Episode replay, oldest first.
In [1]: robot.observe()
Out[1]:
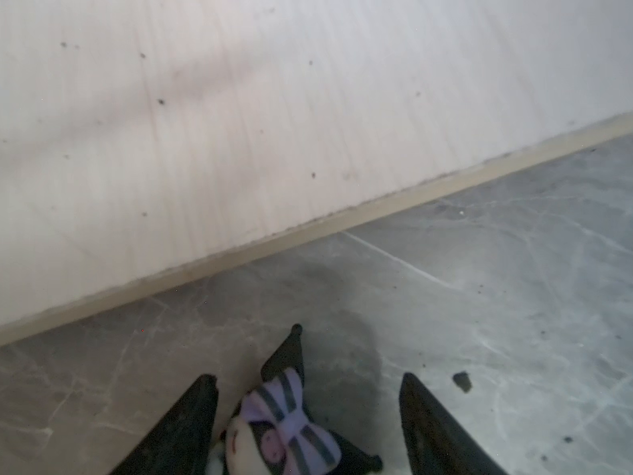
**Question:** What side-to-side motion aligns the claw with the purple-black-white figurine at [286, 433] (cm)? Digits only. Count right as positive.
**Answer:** -0.6

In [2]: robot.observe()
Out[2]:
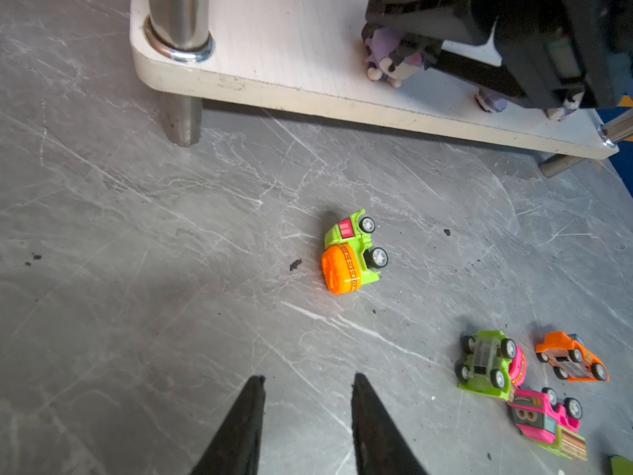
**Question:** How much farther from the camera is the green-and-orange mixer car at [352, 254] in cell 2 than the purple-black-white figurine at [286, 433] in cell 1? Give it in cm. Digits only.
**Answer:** 9.3

